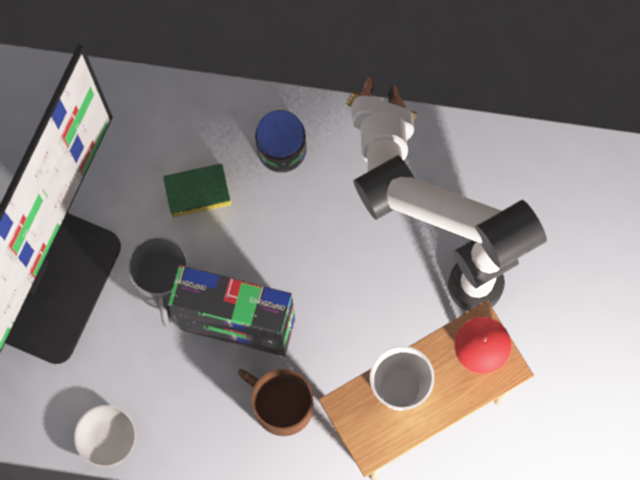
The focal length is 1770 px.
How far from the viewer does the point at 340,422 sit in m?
2.40

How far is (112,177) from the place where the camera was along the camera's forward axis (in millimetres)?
2717

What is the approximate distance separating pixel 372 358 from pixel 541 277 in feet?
0.94

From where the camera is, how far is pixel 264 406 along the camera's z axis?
2630 mm

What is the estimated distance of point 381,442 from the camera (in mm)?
2389

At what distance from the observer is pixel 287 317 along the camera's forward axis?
8.188 feet

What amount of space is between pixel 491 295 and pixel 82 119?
0.66 m

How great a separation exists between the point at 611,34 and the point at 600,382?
1.21 m

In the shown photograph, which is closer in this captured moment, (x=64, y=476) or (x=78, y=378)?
(x=78, y=378)

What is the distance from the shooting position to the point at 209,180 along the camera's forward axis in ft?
8.80

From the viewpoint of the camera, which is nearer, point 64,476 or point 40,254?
point 40,254

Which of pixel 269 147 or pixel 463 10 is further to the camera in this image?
pixel 463 10

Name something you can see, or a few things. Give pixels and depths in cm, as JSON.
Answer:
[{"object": "cup", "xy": [402, 377], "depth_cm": 240.5}, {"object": "mug", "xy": [156, 271], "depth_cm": 267.8}]

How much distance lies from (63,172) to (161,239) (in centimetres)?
18.4

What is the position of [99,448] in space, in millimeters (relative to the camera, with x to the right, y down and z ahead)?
(-327, 309, 2618)

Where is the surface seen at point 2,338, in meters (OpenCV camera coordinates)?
(-0.458, 0.142, 2.550)

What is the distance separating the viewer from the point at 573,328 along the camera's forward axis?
8.715ft

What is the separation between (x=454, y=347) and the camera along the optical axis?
2.38m
